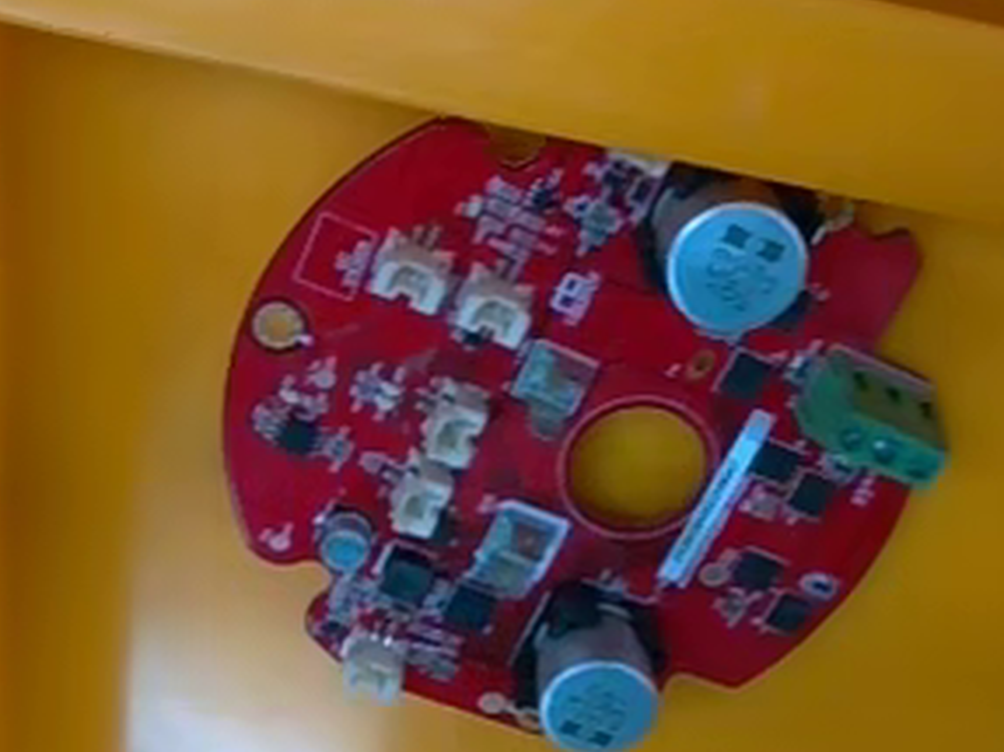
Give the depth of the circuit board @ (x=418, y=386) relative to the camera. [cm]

Approximately 17.5 cm.

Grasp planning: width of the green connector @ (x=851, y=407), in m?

0.013 m

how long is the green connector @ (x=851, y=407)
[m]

Looks like 0.019 m.

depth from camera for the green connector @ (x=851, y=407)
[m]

Somewhere near 0.168 m.

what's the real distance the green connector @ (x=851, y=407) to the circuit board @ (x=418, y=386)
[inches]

The distance is about 2.1 in.

